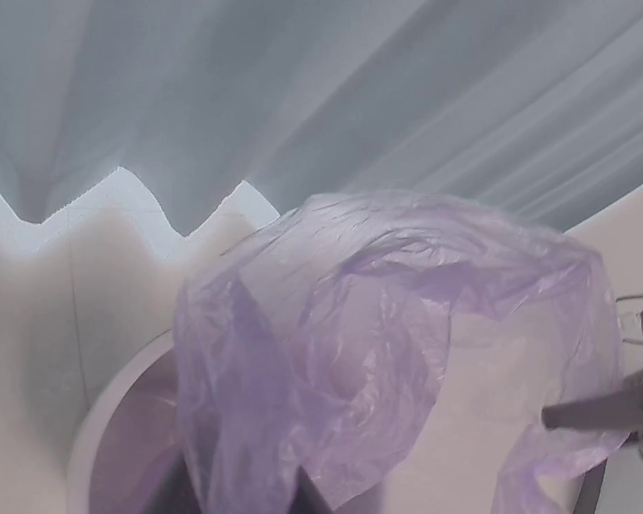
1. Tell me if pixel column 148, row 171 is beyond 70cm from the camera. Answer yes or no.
no
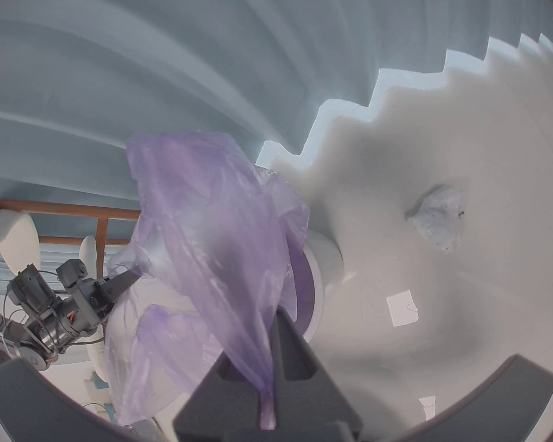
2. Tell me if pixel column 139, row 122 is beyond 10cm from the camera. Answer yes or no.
yes
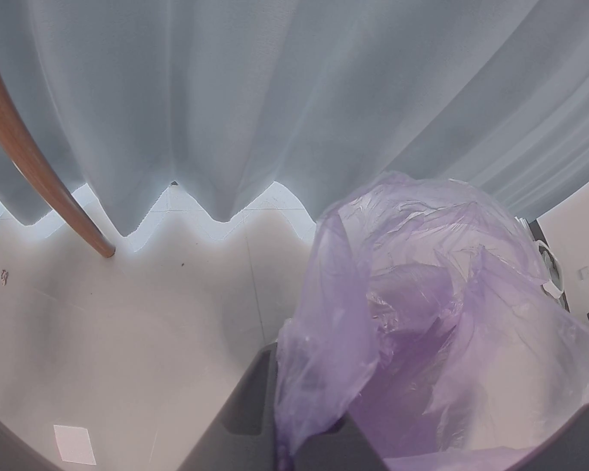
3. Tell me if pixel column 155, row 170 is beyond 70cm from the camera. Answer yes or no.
no
